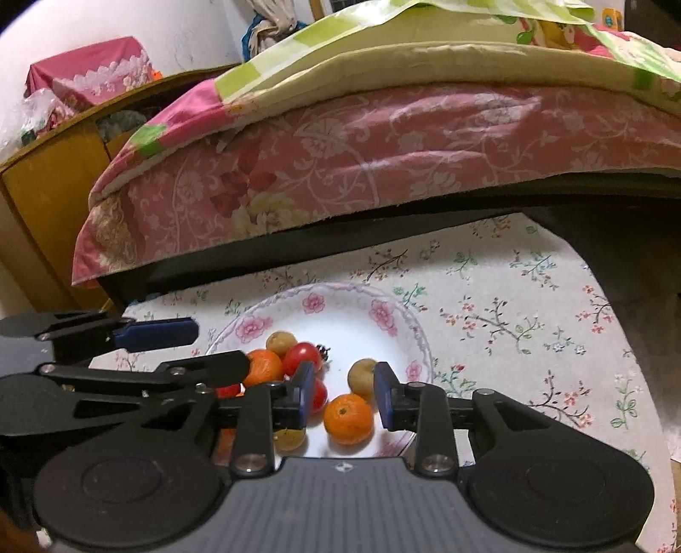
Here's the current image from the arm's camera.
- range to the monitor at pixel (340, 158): no monitor in this image
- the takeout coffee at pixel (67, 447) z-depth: not in this picture
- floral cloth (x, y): (510, 306)
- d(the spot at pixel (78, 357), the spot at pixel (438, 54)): 35.2 cm
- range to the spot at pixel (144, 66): 102.1 cm
